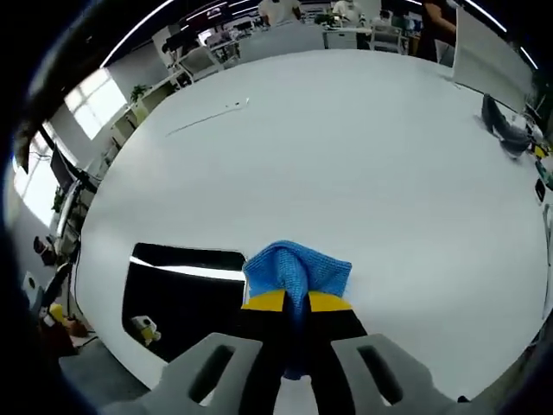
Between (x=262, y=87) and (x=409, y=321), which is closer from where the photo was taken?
(x=409, y=321)

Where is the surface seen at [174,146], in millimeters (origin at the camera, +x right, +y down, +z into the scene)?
(-272, -155, 361)

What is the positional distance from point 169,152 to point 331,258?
42.5cm

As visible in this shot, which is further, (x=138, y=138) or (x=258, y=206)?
(x=138, y=138)

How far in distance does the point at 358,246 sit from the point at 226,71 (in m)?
1.005

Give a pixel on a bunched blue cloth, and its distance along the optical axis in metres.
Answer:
[298, 271], 0.104 metres

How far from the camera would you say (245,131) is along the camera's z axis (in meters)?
0.305

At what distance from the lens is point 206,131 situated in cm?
35.0

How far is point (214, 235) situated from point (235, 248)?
3.6 centimetres

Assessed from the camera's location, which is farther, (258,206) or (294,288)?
(258,206)

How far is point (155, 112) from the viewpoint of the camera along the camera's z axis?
69.8 centimetres

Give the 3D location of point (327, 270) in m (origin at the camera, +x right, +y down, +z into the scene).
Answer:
(0.025, 0.037, 0.106)

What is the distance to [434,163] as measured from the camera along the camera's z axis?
0.188 m

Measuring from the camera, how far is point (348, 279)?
14.8 cm

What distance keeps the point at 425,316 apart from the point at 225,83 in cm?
81.6

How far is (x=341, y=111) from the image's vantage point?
0.280 metres

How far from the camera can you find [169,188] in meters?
0.277

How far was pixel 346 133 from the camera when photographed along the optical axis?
0.247 metres
